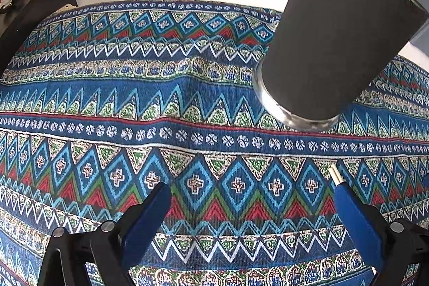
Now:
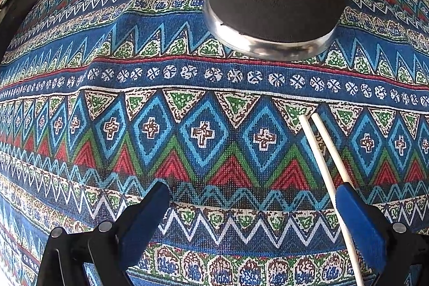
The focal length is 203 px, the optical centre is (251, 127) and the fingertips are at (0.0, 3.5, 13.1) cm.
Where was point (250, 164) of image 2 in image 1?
[306, 202]
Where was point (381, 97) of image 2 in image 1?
[370, 150]
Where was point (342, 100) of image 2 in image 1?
[349, 156]
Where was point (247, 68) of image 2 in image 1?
[295, 138]
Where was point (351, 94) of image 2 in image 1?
[354, 151]
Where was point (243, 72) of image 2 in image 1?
[292, 141]
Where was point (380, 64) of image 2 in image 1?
[369, 127]
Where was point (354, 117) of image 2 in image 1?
[357, 165]
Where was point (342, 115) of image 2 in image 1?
[350, 165]
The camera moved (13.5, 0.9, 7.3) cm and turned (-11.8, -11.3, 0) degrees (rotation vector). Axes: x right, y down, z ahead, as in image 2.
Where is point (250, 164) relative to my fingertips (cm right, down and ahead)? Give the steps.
In image 1: (306, 202)
Lens distortion: too large to triangulate
Depth by eye ≈ 10.2 cm
Right of the camera = (x − centre x) × depth / focal length = (250 − 251) × 10.2 / 203 = -0.1 cm
Down from the camera = (y − centre y) × depth / focal length = (164 − 127) × 10.2 / 203 = 1.9 cm
From the fingertips = (right, down, depth) − fingertips = (-0.1, 1.9, 10.2) − (0.0, 3.5, 13.1) = (-0.1, -1.6, -2.9) cm
Between the fingers? no
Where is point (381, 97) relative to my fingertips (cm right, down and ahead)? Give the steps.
In image 1: (370, 150)
Lens distortion: too large to triangulate
Depth by eye ≈ 11.6 cm
Right of the camera ≈ 8.8 cm
Down from the camera ≈ -2.0 cm
From the fingertips = (right, down, depth) − fingertips = (8.8, -2.0, 11.6) − (0.0, 3.5, 13.1) = (8.8, -5.5, -1.5) cm
Between the fingers? no
